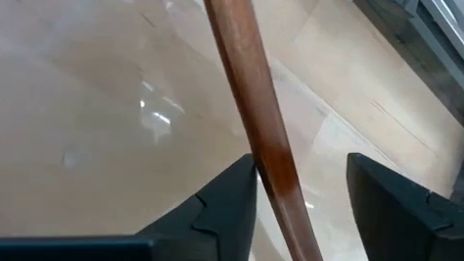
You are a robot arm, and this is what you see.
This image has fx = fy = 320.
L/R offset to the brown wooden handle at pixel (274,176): 0.5 inches to the left.
